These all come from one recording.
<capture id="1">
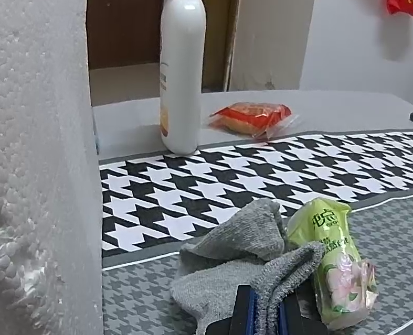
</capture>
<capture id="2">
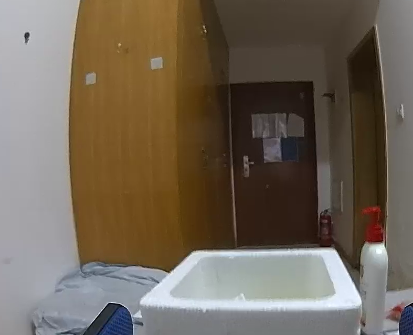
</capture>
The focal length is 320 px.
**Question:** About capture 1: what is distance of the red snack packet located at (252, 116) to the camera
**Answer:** 34.2 centimeters

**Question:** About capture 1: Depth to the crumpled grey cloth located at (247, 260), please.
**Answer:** 16.2 centimeters

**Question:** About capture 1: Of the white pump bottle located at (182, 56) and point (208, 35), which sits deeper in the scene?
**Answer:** point (208, 35)

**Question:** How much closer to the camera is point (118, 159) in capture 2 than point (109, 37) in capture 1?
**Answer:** 185.1 centimeters

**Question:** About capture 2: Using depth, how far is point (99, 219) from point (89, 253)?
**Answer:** 19.6 centimeters

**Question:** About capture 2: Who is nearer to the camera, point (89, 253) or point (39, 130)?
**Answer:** point (39, 130)

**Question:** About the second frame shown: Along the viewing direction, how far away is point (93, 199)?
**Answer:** 156.7 centimeters

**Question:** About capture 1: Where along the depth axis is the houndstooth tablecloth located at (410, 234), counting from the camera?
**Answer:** 21.4 centimeters

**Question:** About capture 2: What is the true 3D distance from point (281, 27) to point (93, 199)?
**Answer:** 287.5 centimeters

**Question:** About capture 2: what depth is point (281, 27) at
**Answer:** 337.6 centimeters

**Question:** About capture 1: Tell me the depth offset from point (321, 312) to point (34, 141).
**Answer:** -5.3 centimeters

